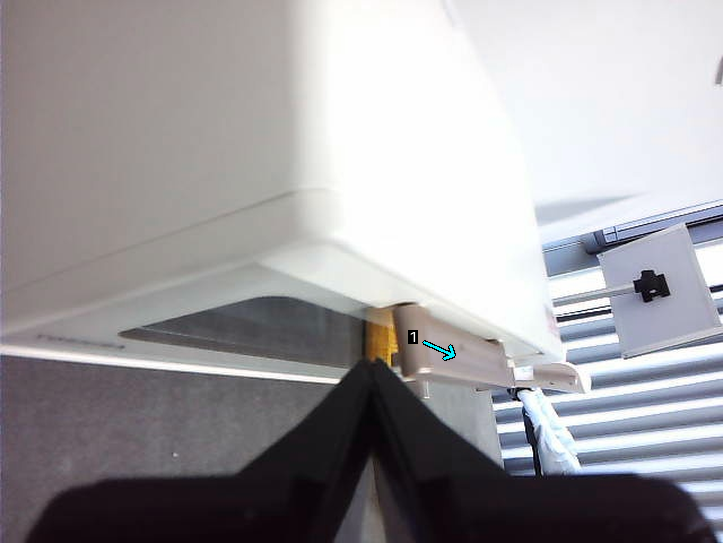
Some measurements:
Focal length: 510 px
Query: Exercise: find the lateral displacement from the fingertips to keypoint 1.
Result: Maybe 3.4 cm right.
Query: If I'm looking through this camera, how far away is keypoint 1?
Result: Somewhere near 21.7 cm.
